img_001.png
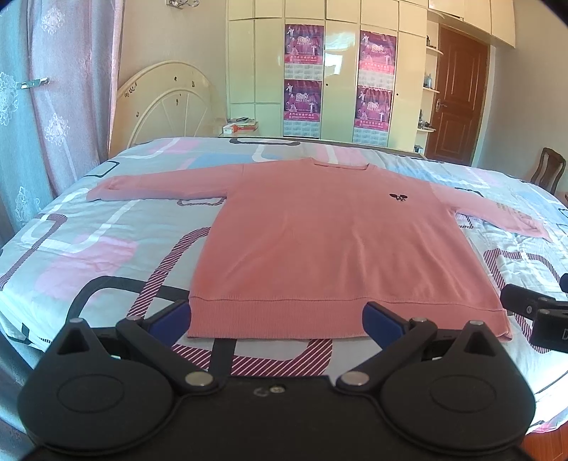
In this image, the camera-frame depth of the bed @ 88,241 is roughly 44.3 cm.
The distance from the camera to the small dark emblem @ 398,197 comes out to 58.0 cm.
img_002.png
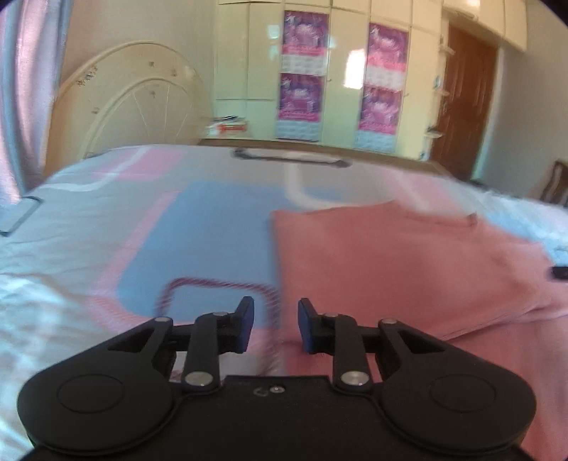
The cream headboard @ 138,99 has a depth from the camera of 96.2 cm.
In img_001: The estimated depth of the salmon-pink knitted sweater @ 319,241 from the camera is 44.8 cm.
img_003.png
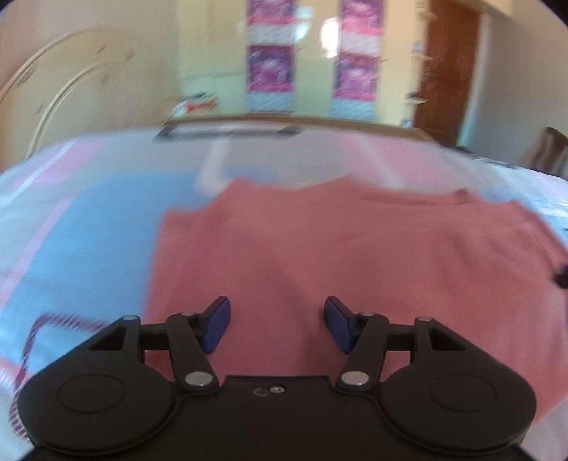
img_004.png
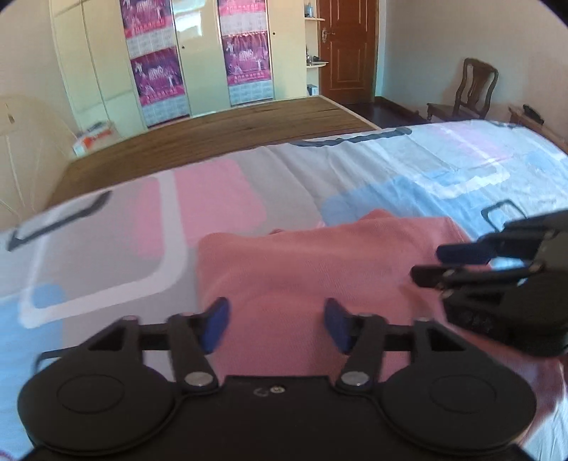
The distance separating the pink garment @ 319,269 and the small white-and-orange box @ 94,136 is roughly 218.9 cm.
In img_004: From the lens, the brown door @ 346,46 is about 238.9 cm away.
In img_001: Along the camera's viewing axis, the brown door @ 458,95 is 248.9 cm out.
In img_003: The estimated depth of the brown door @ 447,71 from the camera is 216.4 cm.
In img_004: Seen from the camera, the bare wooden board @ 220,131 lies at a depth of 140.9 cm.
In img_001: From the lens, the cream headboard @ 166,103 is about 135.7 cm away.
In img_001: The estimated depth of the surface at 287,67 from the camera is 230.3 cm.
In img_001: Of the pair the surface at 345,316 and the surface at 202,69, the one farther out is the surface at 202,69.
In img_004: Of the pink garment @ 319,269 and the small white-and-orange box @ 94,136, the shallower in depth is the pink garment.
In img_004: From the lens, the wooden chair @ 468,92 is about 167.8 cm away.
